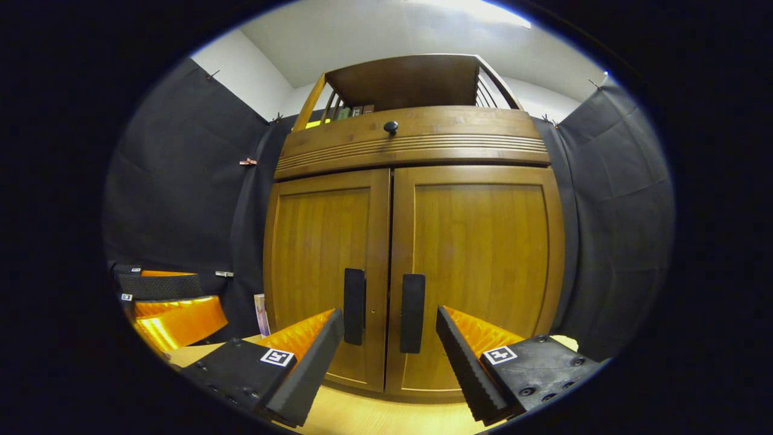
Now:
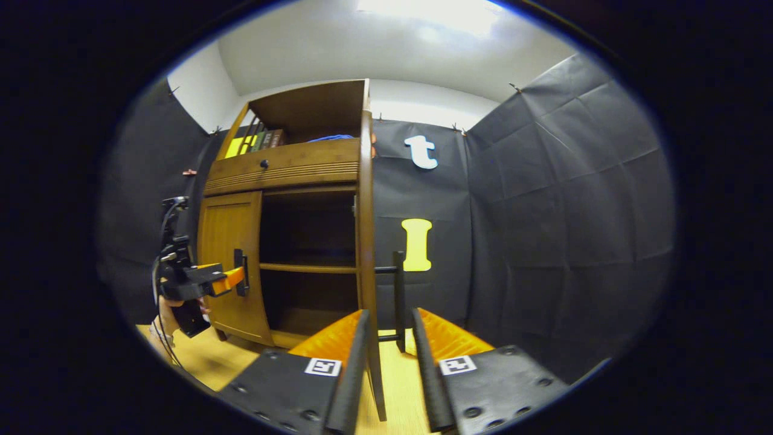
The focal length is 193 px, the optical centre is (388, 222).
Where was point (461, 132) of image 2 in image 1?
[553, 124]
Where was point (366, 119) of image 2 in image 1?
moved
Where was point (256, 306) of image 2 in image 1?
[373, 350]
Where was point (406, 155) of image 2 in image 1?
hidden
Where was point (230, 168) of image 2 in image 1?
[321, 138]
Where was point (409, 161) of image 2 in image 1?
hidden
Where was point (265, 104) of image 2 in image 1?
[349, 75]
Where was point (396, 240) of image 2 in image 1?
hidden
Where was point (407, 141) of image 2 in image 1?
hidden
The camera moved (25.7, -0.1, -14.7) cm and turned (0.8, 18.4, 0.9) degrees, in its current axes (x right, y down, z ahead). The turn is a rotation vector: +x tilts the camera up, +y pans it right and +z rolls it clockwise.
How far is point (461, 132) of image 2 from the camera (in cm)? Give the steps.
Match in image 1: (553, 124)
Lens distortion: too large to triangulate
Depth ≈ 125.0 cm
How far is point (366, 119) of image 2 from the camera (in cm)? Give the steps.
Match in image 1: it moved, so can't triangulate
Depth ≈ 18.4 cm
